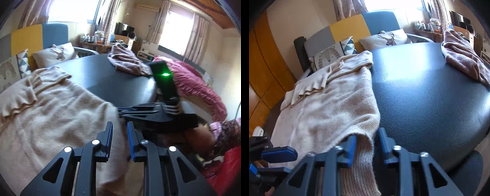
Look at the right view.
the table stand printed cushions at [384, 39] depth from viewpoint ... 67.8 centimeters
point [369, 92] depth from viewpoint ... 19.0 centimeters
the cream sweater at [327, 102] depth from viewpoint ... 22.2 centimeters
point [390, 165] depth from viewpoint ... 6.4 centimeters
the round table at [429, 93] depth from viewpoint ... 17.2 centimeters
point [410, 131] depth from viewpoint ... 13.8 centimeters
